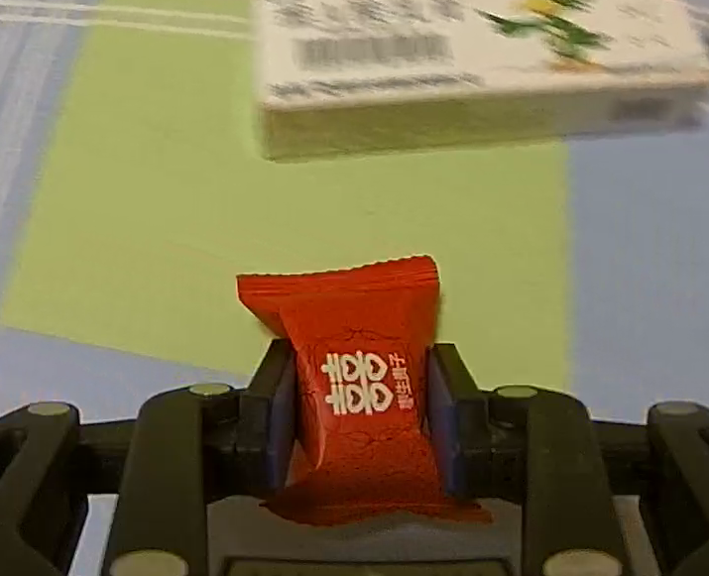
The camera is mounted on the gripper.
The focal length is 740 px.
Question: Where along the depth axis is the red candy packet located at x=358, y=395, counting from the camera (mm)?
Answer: 141

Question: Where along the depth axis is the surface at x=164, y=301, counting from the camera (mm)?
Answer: 186

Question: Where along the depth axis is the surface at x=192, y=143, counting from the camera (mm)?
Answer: 199

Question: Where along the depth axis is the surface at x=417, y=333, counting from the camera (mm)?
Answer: 153

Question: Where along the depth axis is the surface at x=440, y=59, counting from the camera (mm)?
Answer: 180

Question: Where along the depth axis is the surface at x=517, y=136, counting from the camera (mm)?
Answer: 197

